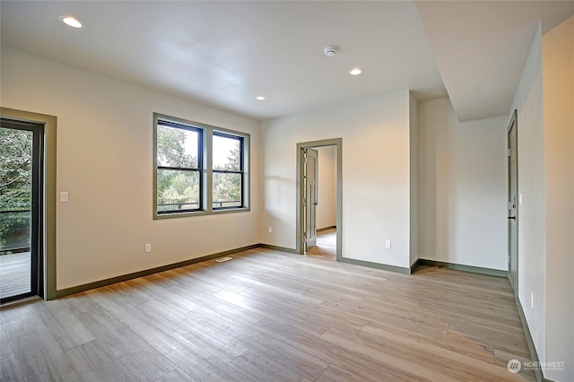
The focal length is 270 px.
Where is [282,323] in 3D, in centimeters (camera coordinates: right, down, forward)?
(-5, 127, 256)

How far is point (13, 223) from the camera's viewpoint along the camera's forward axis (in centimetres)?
295

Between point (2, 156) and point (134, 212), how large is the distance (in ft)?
4.83

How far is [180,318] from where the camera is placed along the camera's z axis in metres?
2.64

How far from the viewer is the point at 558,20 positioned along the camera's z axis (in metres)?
1.70

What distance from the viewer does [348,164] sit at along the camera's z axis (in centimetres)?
462

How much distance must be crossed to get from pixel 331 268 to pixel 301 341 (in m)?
2.15

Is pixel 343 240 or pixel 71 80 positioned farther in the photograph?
pixel 343 240

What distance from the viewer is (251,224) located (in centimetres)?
569

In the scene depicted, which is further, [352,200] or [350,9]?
[352,200]

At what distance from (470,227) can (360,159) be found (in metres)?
1.98

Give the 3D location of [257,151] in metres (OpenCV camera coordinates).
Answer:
(-0.63, -0.87, 5.80)

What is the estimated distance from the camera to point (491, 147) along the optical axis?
399cm

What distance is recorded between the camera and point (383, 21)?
2.32 m

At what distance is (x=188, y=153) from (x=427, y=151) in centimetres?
409

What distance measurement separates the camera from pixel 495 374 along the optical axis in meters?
1.84

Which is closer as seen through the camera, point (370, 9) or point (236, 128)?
point (370, 9)

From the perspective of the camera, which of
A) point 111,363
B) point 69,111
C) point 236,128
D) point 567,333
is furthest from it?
point 236,128

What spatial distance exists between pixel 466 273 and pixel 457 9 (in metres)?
3.79

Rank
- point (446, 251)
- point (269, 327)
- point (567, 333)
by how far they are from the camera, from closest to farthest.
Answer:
point (567, 333) < point (269, 327) < point (446, 251)

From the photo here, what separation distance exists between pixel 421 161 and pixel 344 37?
2.80m

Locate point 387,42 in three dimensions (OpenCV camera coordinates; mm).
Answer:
(995, -1477, 2654)

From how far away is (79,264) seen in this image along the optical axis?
10.8 ft
